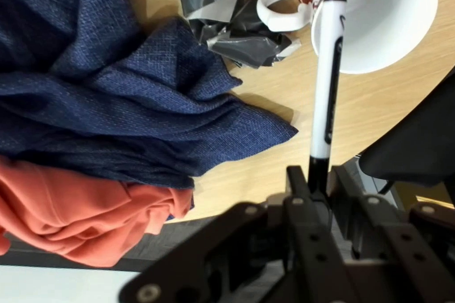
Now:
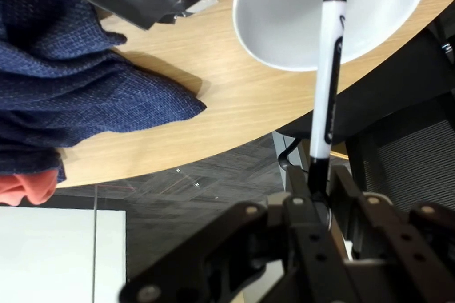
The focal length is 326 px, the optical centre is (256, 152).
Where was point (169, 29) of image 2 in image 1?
[268, 73]
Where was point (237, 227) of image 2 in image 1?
on the gripper
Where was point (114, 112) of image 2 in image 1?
[232, 142]
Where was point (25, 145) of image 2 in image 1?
[174, 170]
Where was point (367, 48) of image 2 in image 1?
[410, 49]
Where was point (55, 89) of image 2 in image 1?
[198, 122]
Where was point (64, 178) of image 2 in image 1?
[193, 206]
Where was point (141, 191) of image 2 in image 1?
hidden
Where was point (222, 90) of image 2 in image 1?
[309, 118]
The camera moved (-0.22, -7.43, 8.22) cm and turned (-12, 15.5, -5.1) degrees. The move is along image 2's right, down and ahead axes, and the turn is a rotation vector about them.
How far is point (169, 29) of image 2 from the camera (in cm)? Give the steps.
Match in image 1: (268, 73)
Lens distortion: small
Corrected for the turn = (268, 73) rotated by (12, -15.5, 5.1) degrees = (187, -10)
Disparity in y = -10 − 29 = -39 px
Pixels from centre = -10 − 152 = -162 px
Depth = (focal length × move down − pixels from centre × move ahead) ÷ disparity = (326 × (-7.43) − (-162) × 8.22) ÷ (-39) = (-2422.18 − (-1331.64)) ÷ (-39) = -1090.54 ÷ (-39) = 28.0 cm
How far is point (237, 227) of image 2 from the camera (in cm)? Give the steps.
Match in image 1: it moves with the camera, so can't triangulate
Depth ≈ 11.0 cm
